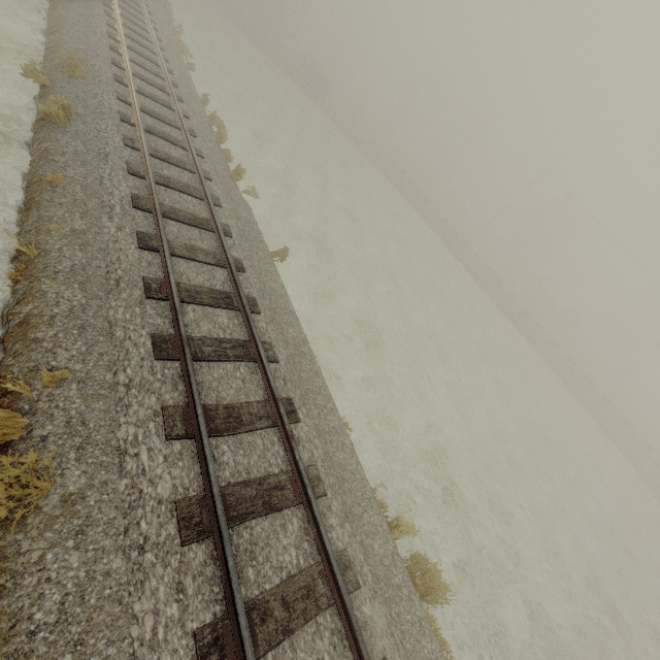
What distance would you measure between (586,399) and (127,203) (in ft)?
109

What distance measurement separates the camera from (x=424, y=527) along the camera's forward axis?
830cm

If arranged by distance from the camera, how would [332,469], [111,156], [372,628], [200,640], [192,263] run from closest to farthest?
[200,640]
[372,628]
[332,469]
[192,263]
[111,156]

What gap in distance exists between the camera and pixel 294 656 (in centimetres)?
412

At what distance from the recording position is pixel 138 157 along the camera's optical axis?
356 inches

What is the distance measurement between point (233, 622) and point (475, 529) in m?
7.95

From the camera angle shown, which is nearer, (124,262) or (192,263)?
(124,262)

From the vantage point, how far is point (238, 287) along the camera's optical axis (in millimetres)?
7719

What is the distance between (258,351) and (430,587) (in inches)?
231

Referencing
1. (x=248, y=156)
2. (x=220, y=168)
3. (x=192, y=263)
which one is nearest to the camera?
(x=192, y=263)

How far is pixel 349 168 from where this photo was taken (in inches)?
1237

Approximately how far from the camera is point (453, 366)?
1623cm

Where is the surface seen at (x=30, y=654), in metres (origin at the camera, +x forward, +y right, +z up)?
(3.11, -2.82, -3.06)

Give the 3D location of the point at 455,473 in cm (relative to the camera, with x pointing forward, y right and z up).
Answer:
(1059, 402, -462)

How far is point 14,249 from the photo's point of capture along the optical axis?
616cm

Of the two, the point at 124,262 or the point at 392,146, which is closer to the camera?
the point at 124,262

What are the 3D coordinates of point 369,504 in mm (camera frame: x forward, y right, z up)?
(6512, 783, -3449)

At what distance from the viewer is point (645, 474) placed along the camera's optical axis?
23078 mm

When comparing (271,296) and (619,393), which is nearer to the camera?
(271,296)

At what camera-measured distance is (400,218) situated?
103 ft

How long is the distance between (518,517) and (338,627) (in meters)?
9.16
